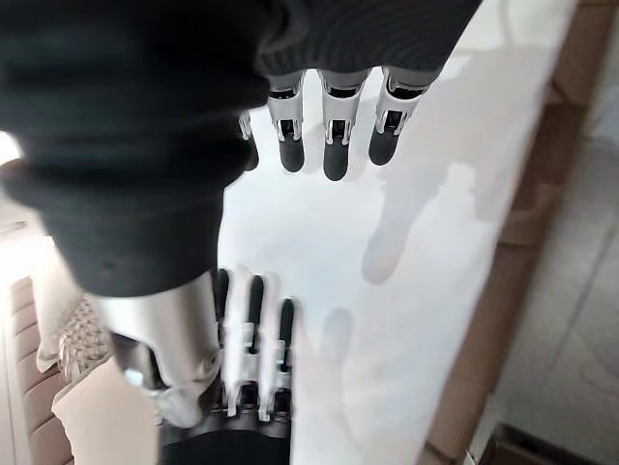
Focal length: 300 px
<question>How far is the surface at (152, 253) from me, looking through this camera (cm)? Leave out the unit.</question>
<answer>8.6</answer>
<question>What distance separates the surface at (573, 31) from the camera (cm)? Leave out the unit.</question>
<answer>16.5</answer>
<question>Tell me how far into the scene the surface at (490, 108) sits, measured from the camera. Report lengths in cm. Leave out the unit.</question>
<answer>19.8</answer>
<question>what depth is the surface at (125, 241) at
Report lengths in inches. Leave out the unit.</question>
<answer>3.2</answer>
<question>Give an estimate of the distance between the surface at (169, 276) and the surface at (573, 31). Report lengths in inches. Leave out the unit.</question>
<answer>9.5</answer>
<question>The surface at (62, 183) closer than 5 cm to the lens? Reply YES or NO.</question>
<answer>NO</answer>
